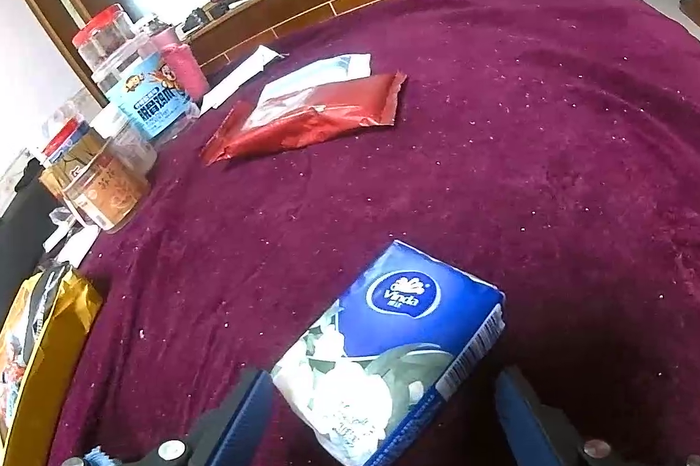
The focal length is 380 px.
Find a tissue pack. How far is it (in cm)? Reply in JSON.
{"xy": [374, 369], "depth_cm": 11.2}
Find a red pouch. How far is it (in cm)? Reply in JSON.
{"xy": [299, 119], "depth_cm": 26.1}
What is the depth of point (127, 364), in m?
0.20
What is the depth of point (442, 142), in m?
0.21
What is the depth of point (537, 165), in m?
0.18
